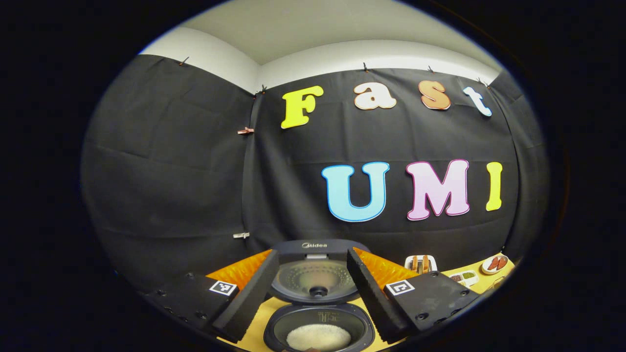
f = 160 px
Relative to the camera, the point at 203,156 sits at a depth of 0.682 metres.
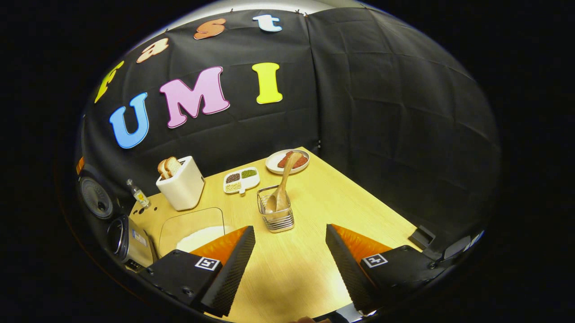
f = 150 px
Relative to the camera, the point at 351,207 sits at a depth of 0.370 metres.
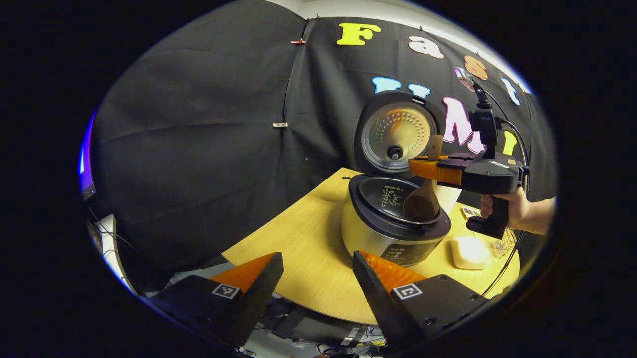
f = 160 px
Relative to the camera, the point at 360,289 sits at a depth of 0.240 metres.
